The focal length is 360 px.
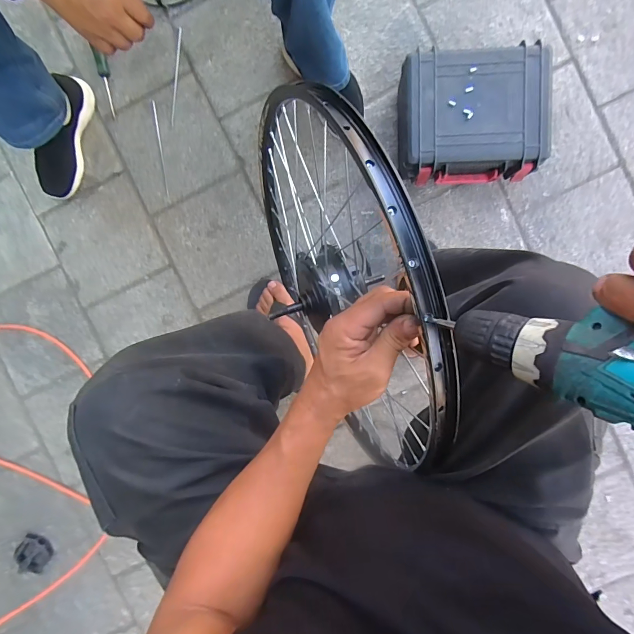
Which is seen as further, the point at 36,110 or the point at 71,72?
the point at 71,72

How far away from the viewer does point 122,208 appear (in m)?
0.836

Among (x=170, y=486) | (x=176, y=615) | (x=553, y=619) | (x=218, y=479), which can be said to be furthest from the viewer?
(x=218, y=479)

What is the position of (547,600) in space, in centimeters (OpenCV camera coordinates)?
(14.8, 18.2, 23.2)

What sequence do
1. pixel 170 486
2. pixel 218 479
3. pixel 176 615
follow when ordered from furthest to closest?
pixel 218 479
pixel 170 486
pixel 176 615

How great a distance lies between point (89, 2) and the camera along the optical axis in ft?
1.442

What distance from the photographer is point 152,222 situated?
2.730 ft

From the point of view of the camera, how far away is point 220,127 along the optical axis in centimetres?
82.6

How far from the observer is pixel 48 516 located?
84.5cm

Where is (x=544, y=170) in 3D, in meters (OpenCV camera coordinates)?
(0.488, -0.314, 0.778)

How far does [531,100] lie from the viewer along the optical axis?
662 millimetres

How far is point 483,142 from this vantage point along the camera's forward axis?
0.670 meters

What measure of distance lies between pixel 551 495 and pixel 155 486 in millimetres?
382

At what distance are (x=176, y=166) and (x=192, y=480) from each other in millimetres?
710

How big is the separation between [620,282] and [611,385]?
5.7cm

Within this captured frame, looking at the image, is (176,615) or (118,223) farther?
(118,223)

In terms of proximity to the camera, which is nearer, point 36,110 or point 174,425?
point 174,425

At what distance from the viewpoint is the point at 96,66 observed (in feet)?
2.793

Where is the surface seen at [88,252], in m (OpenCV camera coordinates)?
(-0.529, -0.148, 0.840)

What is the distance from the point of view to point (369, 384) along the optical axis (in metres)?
0.317

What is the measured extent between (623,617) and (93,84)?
180.8 centimetres

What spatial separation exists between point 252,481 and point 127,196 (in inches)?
29.97

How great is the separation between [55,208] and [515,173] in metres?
1.004
